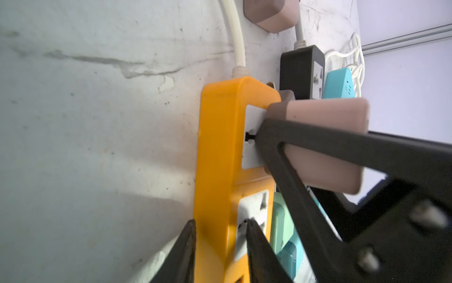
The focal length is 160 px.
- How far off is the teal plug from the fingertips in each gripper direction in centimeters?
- Right 21.2 cm, up 3.6 cm and forward 22.4 cm
